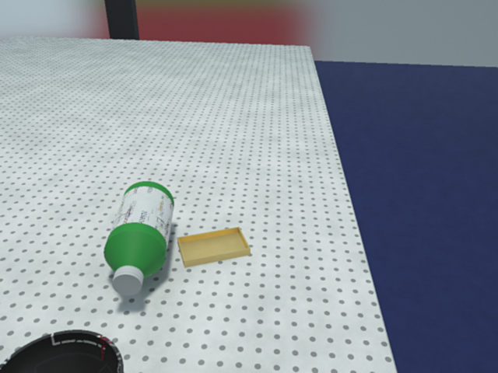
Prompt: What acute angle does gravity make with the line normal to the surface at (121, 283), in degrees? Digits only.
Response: 90

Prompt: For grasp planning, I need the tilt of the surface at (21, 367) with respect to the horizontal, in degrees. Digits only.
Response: 66

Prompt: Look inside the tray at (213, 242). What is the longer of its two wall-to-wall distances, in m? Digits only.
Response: 0.081

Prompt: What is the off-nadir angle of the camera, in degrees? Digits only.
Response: 59

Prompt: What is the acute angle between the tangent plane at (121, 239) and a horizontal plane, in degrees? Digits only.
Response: 39

